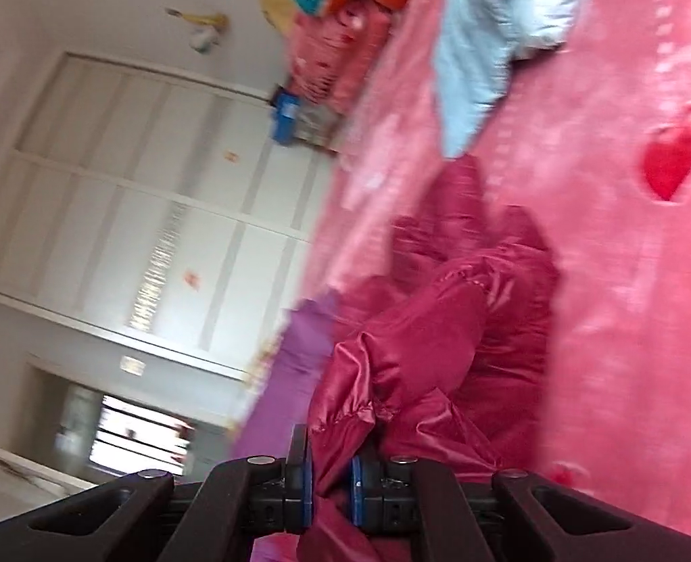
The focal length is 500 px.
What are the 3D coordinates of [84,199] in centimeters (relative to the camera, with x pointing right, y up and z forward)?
(-147.2, 49.0, 262.2)

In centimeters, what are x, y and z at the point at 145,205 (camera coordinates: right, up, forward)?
(-111.8, 44.2, 270.4)

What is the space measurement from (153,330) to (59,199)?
0.958m

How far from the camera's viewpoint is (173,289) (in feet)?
8.826

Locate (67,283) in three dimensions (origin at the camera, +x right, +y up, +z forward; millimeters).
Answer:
(-1540, 16, 2554)

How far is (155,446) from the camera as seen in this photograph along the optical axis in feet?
9.390

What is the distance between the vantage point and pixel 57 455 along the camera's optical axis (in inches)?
106.92

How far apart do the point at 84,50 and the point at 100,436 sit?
2379mm

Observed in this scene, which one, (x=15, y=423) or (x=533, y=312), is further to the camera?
(x=15, y=423)

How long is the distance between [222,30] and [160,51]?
487mm

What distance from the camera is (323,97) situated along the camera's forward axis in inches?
70.20

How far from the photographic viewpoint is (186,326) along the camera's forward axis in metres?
2.681

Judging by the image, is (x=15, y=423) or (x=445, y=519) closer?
(x=445, y=519)

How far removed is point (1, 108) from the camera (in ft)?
7.780

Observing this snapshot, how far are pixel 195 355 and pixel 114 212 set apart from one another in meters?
0.929

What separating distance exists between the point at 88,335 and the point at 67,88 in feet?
5.013

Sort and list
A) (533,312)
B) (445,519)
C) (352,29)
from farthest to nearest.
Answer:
(352,29)
(533,312)
(445,519)

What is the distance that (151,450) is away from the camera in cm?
285.7

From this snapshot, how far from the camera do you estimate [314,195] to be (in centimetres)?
292.1

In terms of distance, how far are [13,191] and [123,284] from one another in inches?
36.51

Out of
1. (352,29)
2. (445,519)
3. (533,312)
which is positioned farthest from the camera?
(352,29)

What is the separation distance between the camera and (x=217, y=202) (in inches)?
110.18
